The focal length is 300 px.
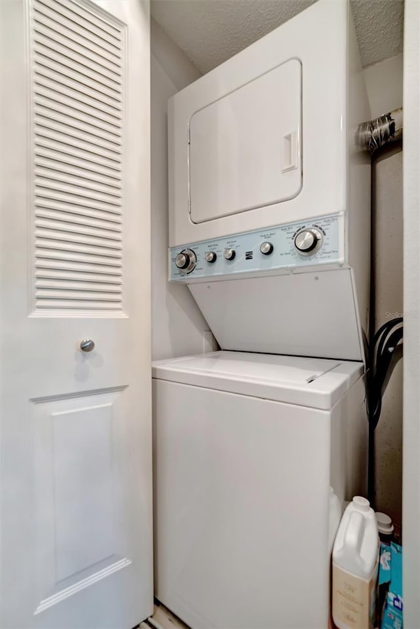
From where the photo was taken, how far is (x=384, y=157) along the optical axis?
168cm

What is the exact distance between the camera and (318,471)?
34.6 inches

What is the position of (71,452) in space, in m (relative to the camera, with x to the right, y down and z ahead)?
(-0.50, 0.49, 1.08)

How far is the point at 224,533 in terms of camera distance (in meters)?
1.11

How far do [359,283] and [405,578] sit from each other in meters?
0.98

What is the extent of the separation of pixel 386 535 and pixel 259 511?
2.48ft

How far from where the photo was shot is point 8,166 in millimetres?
941

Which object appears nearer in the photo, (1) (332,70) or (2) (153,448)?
(1) (332,70)

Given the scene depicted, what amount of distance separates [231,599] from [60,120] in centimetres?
180

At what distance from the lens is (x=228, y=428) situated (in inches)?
42.9

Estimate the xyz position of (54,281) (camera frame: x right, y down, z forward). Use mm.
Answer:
(-539, -114, 1055)

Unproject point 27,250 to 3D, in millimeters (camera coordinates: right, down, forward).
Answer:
(-593, -207, 990)

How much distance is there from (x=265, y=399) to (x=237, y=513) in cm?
44

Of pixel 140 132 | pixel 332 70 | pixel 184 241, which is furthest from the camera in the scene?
pixel 184 241

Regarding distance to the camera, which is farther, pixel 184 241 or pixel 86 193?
pixel 184 241

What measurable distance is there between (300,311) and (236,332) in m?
0.44

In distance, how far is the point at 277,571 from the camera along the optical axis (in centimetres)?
97

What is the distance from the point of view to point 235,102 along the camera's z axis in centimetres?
134

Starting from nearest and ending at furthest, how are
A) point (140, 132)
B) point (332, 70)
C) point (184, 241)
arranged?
point (332, 70) < point (140, 132) < point (184, 241)

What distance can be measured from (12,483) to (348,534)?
106cm

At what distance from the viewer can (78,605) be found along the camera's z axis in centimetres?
109

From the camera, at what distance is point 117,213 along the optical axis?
1.22 metres
